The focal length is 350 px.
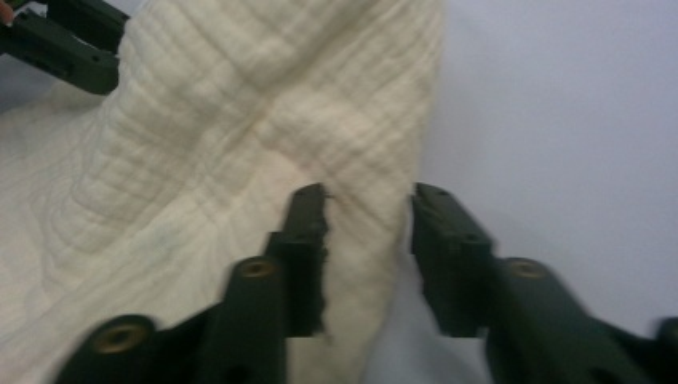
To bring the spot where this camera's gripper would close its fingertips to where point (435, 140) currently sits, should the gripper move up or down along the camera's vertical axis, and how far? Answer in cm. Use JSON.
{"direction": "up", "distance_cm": 2.8}

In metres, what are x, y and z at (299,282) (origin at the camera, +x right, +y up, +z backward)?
(-0.009, -0.020, -0.077)

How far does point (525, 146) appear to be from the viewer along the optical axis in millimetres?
137

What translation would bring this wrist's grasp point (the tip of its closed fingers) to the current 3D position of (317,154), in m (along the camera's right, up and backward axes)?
(-0.016, 0.019, -0.006)

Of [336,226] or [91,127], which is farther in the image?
[91,127]

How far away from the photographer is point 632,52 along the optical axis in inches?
5.86

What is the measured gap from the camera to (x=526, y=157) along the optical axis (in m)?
0.135

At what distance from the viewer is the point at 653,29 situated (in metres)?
0.152

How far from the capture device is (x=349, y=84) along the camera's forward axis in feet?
0.401

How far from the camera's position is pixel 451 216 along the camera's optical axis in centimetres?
8.4

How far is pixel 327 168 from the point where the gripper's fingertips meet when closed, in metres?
0.019

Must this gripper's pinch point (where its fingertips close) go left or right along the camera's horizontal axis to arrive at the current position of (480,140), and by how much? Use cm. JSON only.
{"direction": "right", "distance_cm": 4.9}

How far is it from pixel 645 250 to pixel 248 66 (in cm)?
14.5

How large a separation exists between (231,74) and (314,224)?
70mm

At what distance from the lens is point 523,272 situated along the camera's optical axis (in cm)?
6.8

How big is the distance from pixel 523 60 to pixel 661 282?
4.03 inches

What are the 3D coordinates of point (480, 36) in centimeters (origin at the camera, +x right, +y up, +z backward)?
(6.9, 7.6, -16.9)

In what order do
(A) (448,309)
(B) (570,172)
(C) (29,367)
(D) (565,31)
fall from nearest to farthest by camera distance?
(A) (448,309) < (C) (29,367) < (B) (570,172) < (D) (565,31)

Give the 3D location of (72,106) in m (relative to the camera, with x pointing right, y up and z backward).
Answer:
(-0.145, 0.046, -0.188)

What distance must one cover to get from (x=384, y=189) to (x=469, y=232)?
3.5 centimetres

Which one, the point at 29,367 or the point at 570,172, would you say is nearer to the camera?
the point at 29,367

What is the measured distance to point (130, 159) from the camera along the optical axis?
0.134 meters

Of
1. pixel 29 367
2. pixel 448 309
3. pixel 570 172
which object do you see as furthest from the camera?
pixel 570 172

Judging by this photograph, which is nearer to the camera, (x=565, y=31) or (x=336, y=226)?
(x=336, y=226)

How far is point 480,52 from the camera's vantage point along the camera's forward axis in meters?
0.164

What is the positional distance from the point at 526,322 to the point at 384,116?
7.7 cm
